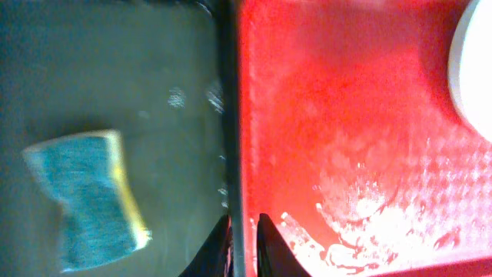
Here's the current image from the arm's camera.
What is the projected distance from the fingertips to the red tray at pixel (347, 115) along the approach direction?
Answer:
0.157 m
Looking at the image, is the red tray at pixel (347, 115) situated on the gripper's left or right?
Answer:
right
